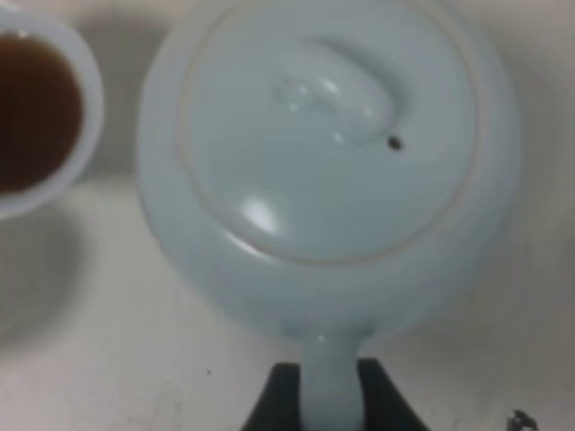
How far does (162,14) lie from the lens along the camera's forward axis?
0.705 ft

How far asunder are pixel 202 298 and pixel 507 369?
96 millimetres

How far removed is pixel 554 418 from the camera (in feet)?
0.641

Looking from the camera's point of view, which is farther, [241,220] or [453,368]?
[453,368]

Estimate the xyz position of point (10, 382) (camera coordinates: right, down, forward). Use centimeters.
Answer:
(-8.3, 5.0, 19.8)

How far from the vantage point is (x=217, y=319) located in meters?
0.200

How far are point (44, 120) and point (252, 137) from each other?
0.188 ft

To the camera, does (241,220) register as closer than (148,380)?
Yes

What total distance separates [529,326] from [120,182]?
0.443 feet

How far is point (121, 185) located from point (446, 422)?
0.124 meters

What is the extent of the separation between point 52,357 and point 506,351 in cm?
13.8

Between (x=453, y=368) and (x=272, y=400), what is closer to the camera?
(x=272, y=400)

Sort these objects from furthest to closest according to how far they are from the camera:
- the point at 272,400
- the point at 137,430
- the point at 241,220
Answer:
the point at 137,430 > the point at 241,220 > the point at 272,400

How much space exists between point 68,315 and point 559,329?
0.150m

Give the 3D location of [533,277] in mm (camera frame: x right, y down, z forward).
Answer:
(77, 19, 201)

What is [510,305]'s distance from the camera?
0.200m

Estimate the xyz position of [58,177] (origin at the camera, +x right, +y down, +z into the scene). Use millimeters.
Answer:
(-58, -10, 166)

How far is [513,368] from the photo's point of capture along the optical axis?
0.198m

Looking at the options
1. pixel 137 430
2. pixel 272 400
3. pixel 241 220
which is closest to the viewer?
pixel 272 400

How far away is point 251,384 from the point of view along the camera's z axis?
0.647ft

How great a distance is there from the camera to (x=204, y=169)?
17.0 cm

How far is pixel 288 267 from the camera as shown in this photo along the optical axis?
16.7cm

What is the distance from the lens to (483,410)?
0.196 metres
